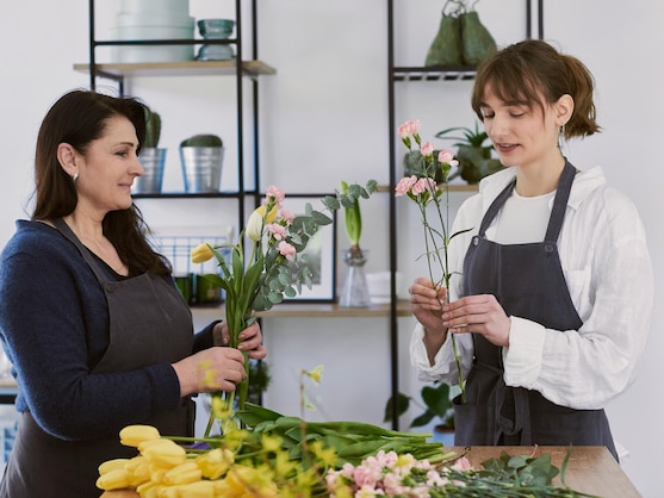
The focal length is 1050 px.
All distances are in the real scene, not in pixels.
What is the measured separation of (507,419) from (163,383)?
812 mm

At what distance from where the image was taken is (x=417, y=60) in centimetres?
431

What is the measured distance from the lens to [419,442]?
1.93 meters

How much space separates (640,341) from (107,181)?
125 cm

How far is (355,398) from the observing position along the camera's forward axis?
4.42 metres

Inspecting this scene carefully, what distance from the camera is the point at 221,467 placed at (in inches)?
63.2

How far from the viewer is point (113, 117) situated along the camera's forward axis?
8.05 ft

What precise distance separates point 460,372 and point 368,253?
1967 mm

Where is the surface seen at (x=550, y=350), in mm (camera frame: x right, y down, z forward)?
(477, 223, 2307)

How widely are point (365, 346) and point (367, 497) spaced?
2937mm

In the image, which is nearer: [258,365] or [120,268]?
[120,268]

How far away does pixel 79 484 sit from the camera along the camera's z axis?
225cm

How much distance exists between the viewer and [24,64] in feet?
14.8

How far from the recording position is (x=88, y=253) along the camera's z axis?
2.34 metres

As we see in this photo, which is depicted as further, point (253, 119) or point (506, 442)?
point (253, 119)

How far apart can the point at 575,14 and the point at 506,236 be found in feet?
5.77

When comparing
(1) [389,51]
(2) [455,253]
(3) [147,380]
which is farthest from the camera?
(1) [389,51]

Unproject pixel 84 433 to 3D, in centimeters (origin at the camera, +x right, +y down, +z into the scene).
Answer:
(-51, 38, 215)

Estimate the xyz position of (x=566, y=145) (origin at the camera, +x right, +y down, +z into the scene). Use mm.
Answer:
(890, -391, 4003)

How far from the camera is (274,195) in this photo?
225cm

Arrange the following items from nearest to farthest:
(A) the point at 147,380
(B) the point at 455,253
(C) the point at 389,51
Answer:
(A) the point at 147,380
(B) the point at 455,253
(C) the point at 389,51

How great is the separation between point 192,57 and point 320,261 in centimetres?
96

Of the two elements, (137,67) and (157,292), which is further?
(137,67)
